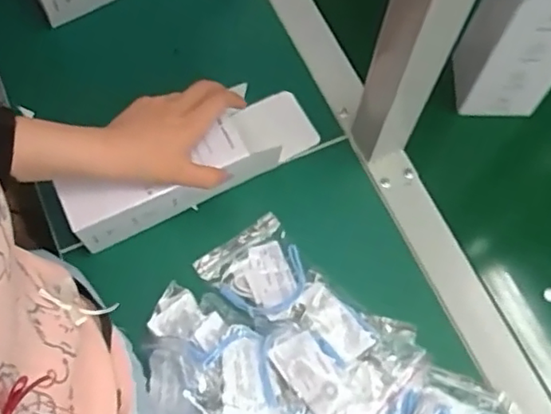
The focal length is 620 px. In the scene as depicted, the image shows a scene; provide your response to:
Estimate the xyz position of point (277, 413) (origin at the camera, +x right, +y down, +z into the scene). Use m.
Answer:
(0.001, 0.168, 0.496)

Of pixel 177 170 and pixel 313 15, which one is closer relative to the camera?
pixel 177 170

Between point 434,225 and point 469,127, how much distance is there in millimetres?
278

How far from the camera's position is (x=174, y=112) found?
0.514 metres

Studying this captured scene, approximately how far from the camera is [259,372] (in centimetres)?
50.8

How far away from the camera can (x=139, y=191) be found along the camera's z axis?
19.95 inches

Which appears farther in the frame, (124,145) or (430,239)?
(430,239)

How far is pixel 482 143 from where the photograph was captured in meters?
0.821

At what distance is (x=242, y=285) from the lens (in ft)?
1.815

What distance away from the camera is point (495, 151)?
81.4 cm

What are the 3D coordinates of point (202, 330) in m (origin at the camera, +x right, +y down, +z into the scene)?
(-0.061, 0.103, 0.506)

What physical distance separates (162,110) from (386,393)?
297 millimetres

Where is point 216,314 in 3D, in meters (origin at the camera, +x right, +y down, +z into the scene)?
(-0.051, 0.092, 0.521)

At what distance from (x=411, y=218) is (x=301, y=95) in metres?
0.164

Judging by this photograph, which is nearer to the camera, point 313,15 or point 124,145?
point 124,145

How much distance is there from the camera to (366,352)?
523mm

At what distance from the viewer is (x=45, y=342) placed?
0.306 metres

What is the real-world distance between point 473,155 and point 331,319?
0.402 meters

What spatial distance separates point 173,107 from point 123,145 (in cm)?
5.7

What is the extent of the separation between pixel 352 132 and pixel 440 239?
133mm

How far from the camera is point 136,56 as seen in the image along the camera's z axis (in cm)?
65.2

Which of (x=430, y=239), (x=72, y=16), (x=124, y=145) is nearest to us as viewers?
(x=124, y=145)

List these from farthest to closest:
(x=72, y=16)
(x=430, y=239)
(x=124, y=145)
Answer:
(x=72, y=16) > (x=430, y=239) > (x=124, y=145)
